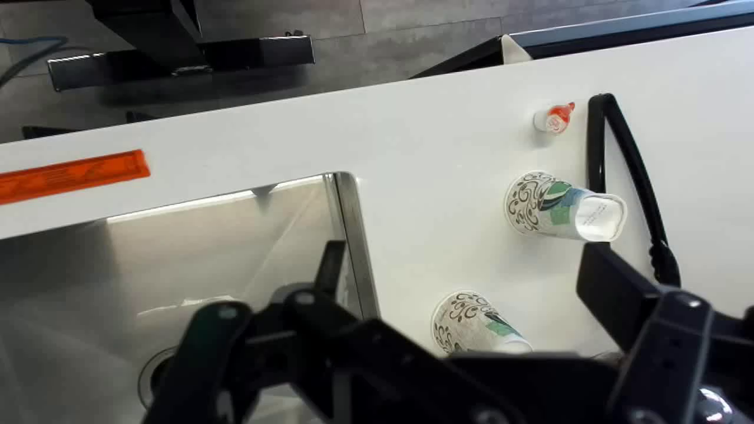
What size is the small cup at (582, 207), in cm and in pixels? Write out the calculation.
True size ≈ 13.0 cm
Opposite edges: (506, 199), (626, 213)
Size in pixels = √((626 - 506)² + (213 - 199)²) = 121 px
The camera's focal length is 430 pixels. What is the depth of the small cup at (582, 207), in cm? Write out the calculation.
Distance from the camera = focal length × true size / size in pixels = 430 × 13.0 / 121 = 46.2 cm
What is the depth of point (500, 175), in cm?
52.8
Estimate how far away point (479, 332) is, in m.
0.463
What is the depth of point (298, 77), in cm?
129.3
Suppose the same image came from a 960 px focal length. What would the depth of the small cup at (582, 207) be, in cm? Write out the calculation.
Distance from the camera = focal length × true size / size in pixels = 960 × 13.0 / 121 = 103.1 cm
